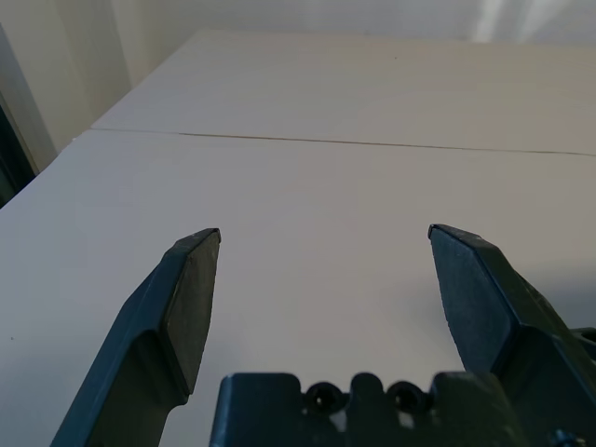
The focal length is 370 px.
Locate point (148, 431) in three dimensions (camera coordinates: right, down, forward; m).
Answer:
(-0.031, 0.043, 0.076)

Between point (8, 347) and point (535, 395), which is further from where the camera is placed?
point (8, 347)

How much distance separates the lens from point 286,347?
210 mm

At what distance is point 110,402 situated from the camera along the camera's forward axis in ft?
0.21

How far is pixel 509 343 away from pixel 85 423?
0.08 meters

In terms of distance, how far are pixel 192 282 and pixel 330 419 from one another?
0.173 feet

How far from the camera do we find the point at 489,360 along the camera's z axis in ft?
0.27

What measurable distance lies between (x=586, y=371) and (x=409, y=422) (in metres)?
0.04

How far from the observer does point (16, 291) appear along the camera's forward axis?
232 millimetres

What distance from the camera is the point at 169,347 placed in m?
0.08

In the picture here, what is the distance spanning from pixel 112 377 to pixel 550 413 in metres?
0.08

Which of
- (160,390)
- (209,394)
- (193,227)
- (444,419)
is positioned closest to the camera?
(444,419)

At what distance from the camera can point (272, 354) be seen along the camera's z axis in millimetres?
206

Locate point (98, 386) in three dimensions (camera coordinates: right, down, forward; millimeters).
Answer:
(-35, 28, 64)

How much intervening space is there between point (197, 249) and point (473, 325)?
0.243 ft

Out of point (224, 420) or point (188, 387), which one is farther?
point (188, 387)

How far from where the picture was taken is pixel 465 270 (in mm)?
96

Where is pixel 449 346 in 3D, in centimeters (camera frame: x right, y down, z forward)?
(8.8, 7.1, 21.2)

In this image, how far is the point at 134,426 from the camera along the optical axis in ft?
0.23

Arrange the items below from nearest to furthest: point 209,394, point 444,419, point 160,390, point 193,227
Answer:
point 444,419 < point 160,390 < point 209,394 < point 193,227

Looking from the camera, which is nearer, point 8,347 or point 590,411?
point 590,411

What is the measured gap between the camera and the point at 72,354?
19.9cm

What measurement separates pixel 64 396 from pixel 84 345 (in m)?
0.03
